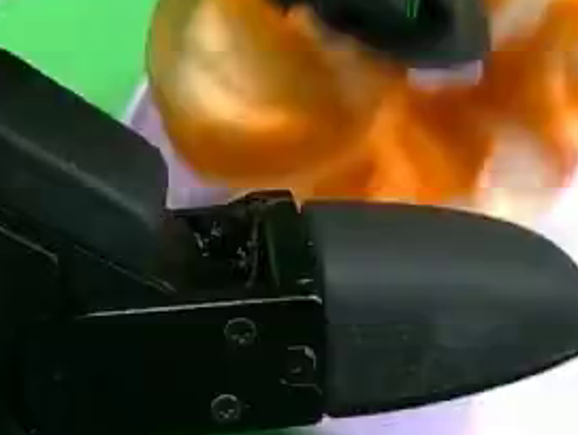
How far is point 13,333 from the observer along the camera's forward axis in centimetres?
9.1

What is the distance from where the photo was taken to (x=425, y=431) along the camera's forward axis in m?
0.19

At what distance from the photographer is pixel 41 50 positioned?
291mm

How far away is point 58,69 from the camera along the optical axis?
0.28 metres
